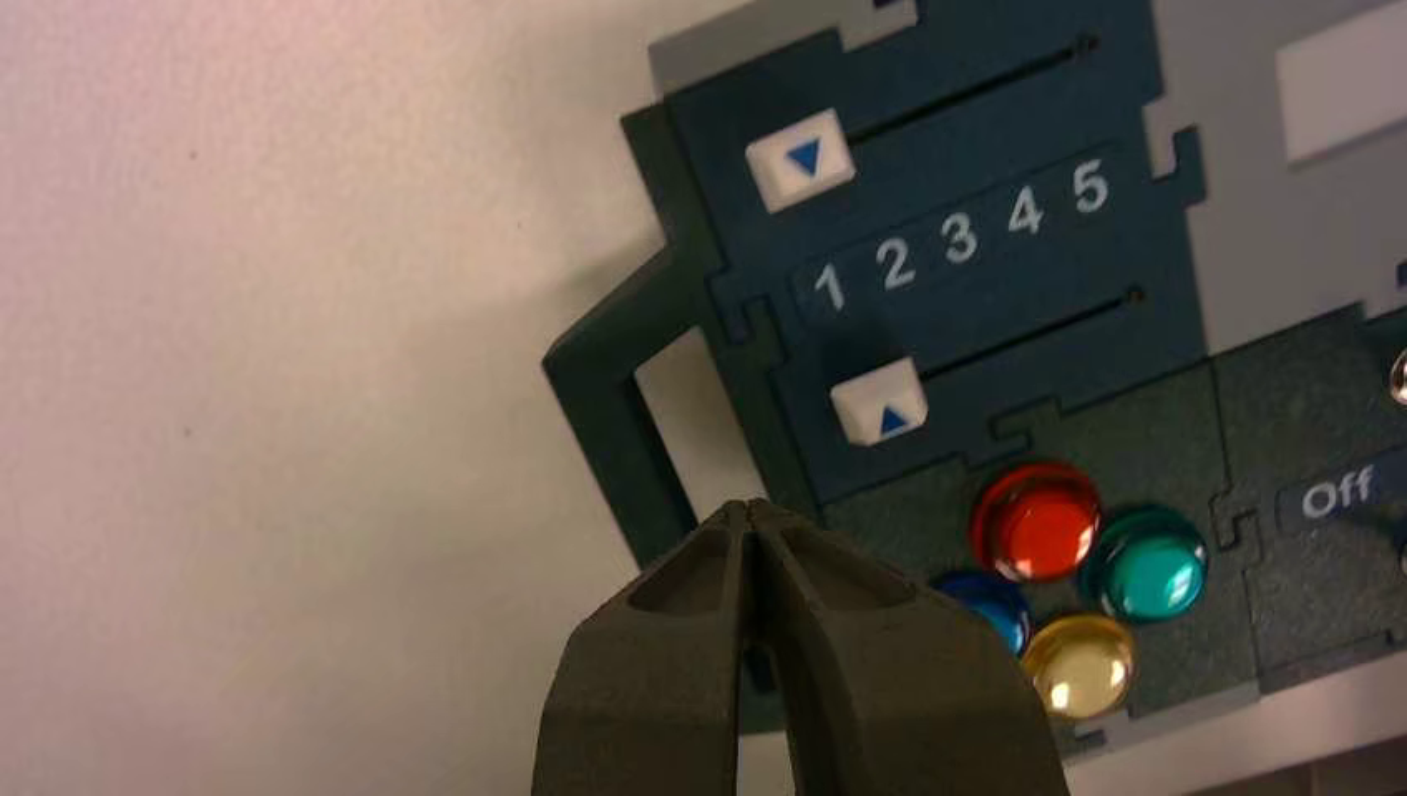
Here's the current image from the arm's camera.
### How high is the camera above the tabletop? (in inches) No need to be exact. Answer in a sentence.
The lens's height over the tabletop is 10 inches.

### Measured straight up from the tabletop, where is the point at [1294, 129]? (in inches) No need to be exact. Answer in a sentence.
Measured up from the tabletop, the point at [1294, 129] is at 3 inches.

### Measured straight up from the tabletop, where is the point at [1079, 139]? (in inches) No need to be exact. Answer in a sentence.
The point at [1079, 139] is 3 inches above the tabletop.

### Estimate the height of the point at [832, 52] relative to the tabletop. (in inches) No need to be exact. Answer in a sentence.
The point at [832, 52] is 3 inches above the tabletop.

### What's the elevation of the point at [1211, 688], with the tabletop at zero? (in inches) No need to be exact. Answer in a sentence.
The point at [1211, 688] is 3 inches above the tabletop.

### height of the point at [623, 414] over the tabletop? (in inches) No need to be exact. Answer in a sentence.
Measured up from the tabletop, the point at [623, 414] is at 3 inches.

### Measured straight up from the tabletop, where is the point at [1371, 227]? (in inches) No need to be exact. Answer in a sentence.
Measured up from the tabletop, the point at [1371, 227] is at 3 inches.

